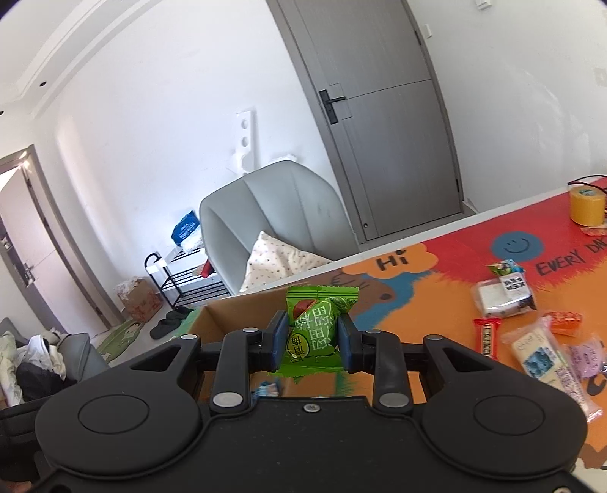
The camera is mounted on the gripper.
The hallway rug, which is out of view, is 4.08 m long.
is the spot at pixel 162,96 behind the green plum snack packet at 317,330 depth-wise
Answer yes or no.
Yes
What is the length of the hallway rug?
4.08 m
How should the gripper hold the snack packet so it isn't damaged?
Grip it gently without crushing it.
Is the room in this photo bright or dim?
The room is bright and evenly lit.
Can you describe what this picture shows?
A black gripper holds a small green packet above an open cardboard box, beside a colorful table with other packets on it, in a room with a grey chair and a grey door.
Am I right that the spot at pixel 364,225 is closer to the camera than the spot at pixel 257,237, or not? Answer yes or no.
No
